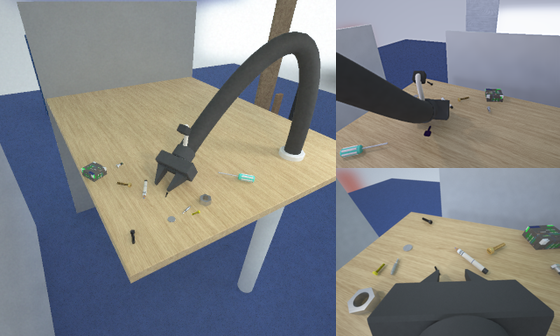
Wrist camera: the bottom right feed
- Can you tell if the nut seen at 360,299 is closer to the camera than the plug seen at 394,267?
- yep
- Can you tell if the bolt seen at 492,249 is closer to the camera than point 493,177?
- yep
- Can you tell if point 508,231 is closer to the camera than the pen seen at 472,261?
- nope
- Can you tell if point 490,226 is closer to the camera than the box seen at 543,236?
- nope
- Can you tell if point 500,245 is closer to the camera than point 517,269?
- nope
